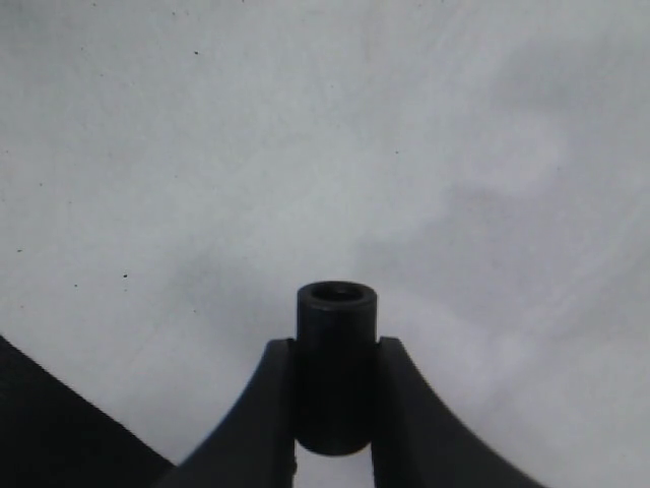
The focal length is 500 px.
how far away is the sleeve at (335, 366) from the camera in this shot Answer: roughly 10.9 centimetres
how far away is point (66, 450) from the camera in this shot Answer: roughly 23.9 centimetres
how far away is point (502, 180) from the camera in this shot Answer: roughly 23.0 centimetres
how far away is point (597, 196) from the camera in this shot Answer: roughly 23.2 centimetres
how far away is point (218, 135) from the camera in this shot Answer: roughly 22.4 centimetres
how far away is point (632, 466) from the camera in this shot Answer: roughly 25.5 centimetres
